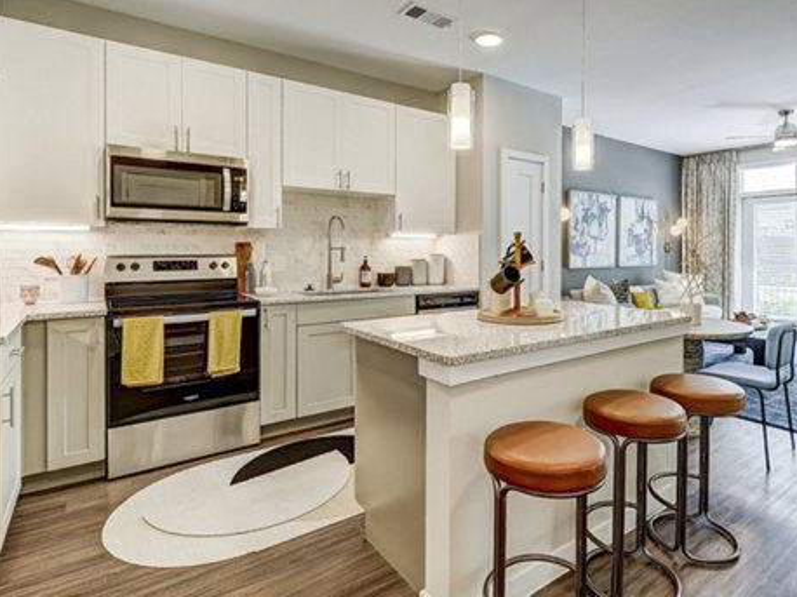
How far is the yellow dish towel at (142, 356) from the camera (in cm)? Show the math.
Opposite edges: (141, 316), (141, 387)
Actual span ≈ 38.9 cm
Span in pixels = 387 − 316 = 71 px
Focal length ≈ 480 px
Distance from the camera = focal length × actual span ÷ span in pixels = 480 × 38.9 ÷ 71 = 263.0 cm
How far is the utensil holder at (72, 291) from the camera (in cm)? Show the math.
Opposite edges: (58, 289), (89, 289)
Actual span ≈ 17.9 cm
Span in pixels = 89 − 58 = 31 px
Distance from the camera = focal length × actual span ÷ span in pixels = 480 × 17.9 ÷ 31 = 277.2 cm
